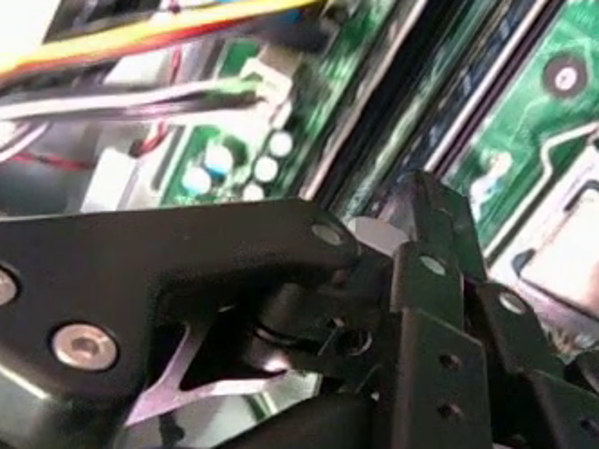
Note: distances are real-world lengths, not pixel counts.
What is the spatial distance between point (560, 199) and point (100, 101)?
0.122 metres

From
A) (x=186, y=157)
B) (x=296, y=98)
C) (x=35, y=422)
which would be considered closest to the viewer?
(x=35, y=422)

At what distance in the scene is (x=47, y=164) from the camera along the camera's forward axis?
9.28 inches

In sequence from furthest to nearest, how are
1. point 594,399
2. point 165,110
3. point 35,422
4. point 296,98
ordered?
point 296,98 > point 165,110 > point 594,399 > point 35,422

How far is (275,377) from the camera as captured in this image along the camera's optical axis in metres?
0.113

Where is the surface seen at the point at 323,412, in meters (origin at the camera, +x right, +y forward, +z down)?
(0.003, 0.086, 0.023)

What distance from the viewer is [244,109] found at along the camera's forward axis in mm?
171

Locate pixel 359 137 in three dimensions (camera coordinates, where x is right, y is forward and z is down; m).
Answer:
(0.017, 0.195, -0.023)

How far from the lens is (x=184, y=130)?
0.216 metres

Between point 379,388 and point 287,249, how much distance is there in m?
0.030

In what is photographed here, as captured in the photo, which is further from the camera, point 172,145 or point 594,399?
point 172,145

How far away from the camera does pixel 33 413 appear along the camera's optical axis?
7.1cm

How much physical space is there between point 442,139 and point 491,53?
2.6cm

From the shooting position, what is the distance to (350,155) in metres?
0.197

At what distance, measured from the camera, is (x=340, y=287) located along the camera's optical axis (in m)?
0.118

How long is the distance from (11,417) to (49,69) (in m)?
0.096

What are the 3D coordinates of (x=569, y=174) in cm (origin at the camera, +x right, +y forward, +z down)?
(7.4, 19.2, -1.4)

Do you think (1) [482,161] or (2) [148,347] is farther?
(1) [482,161]

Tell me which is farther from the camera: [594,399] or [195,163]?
[195,163]

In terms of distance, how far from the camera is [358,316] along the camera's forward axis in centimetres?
11.6

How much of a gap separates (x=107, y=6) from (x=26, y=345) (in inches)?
3.56

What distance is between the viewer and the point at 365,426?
0.085 metres
